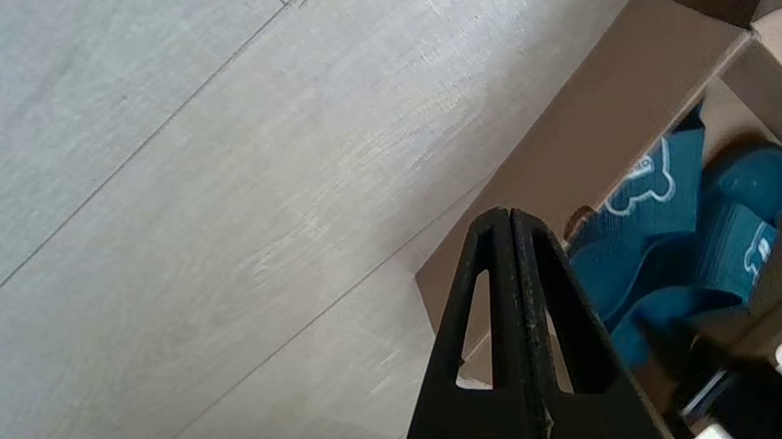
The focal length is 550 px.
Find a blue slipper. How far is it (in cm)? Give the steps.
Pixel: (697, 279)
Edges: (678, 239), (752, 290)
Apparent size = √((752 - 678)² + (290 - 239)²) = 90 px
Physical size ≈ 7.5 cm
Depth = focal length × physical size / apparent size = 550 × 7.5 / 90 = 45.8 cm
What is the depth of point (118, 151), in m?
0.355
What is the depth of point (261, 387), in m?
0.500
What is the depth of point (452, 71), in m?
0.383
